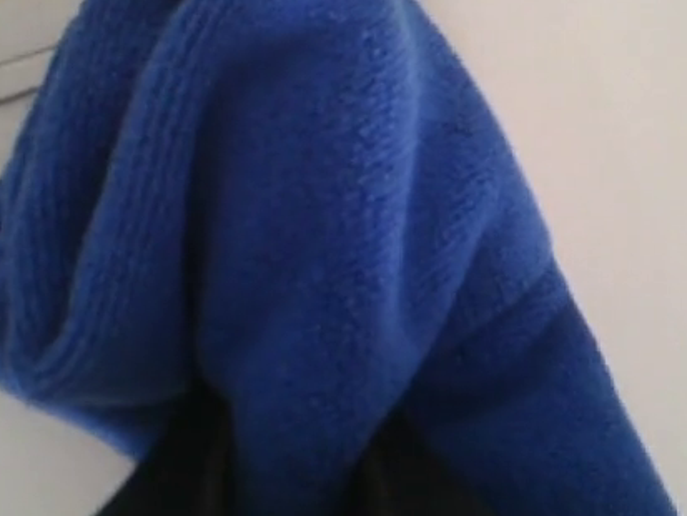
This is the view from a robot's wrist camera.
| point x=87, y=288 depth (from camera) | 4.1 in |
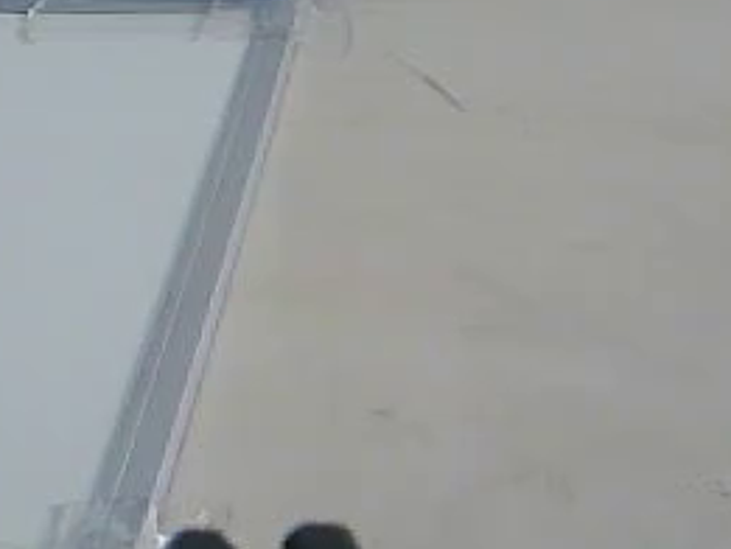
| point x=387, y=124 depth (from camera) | 18.2 in |
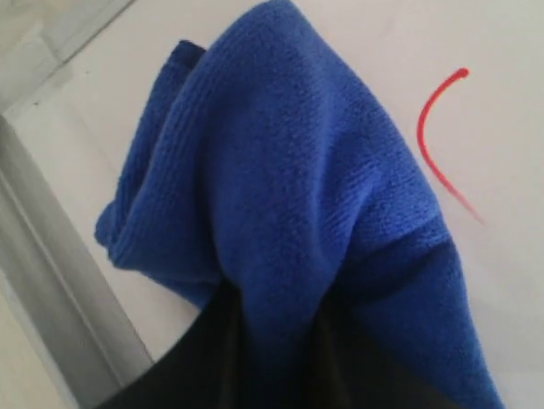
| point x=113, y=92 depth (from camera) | 6.5 in |
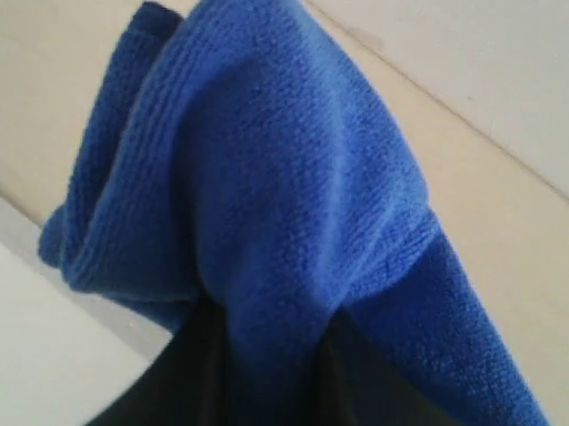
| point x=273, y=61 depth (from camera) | 4.2 in |
